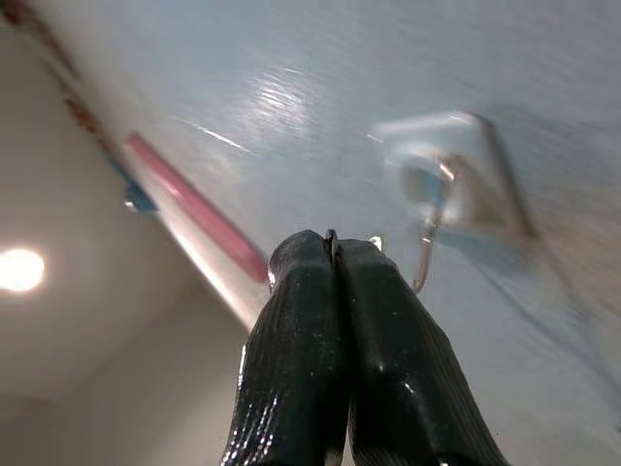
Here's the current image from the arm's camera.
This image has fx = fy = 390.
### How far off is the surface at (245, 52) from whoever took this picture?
Approximately 16.7cm.

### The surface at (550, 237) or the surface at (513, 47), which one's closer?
The surface at (513, 47).

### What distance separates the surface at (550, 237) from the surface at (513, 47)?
Approximately 5.2cm.

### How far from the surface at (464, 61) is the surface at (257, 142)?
Approximately 14.5cm.

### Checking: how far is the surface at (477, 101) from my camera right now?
Approximately 9.4cm.

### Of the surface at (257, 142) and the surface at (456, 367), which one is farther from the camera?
The surface at (257, 142).

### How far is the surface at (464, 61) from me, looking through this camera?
Approximately 9.1cm.

